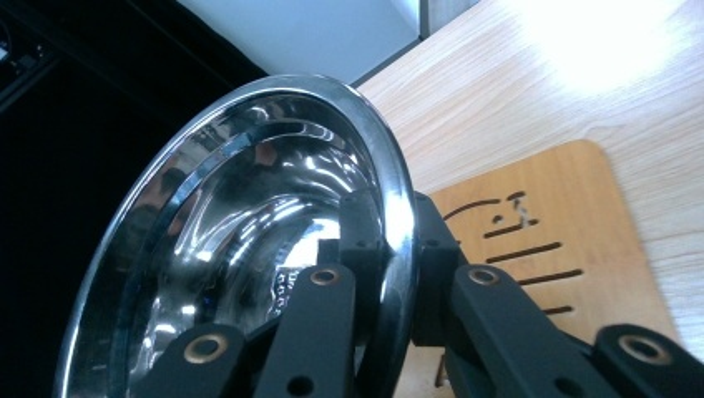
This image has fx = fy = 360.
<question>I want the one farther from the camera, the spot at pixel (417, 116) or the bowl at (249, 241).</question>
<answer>the spot at pixel (417, 116)</answer>
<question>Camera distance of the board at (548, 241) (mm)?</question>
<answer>169 mm</answer>
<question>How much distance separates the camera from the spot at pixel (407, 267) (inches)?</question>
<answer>2.9 in</answer>
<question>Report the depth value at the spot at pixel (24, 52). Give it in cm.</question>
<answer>119.3 cm</answer>
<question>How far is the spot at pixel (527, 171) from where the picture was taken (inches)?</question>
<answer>7.8 in</answer>
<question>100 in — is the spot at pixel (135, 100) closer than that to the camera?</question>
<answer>yes</answer>
